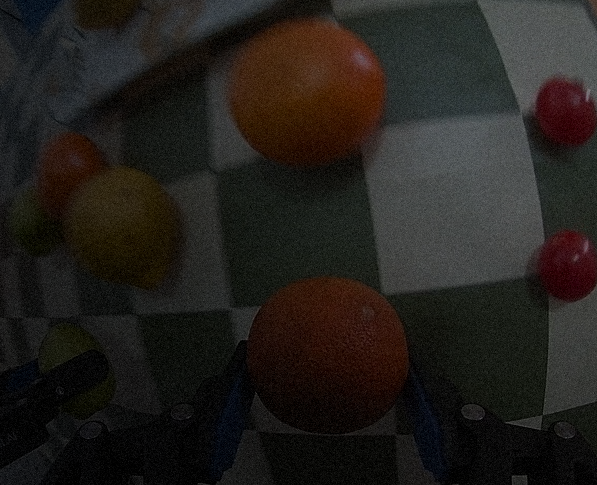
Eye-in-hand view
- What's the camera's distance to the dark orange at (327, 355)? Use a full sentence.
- Seen from the camera, the dark orange at (327, 355) lies at a depth of 81 mm.
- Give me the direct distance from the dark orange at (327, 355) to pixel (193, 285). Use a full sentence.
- A straight line from the dark orange at (327, 355) to pixel (193, 285) would be 117 mm long.
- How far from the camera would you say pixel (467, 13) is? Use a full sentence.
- Pixel (467, 13) appears at a camera distance of 121 mm.
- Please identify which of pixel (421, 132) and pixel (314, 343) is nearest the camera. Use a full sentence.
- Between pixel (421, 132) and pixel (314, 343), the lens is nearest to pixel (314, 343).
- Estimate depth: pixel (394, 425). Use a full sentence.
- Pixel (394, 425) is at a depth of 138 mm.
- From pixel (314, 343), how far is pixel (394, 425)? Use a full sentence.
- A string stretched from pixel (314, 343) to pixel (394, 425) would measure 95 mm.
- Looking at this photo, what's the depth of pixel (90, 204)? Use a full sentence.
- Measured from the camera, pixel (90, 204) is 132 mm away.
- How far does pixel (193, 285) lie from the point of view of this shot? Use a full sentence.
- Seen from the camera, pixel (193, 285) lies at a depth of 176 mm.
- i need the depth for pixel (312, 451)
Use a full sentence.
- The z-distance from the camera to pixel (312, 451) is 154 mm.
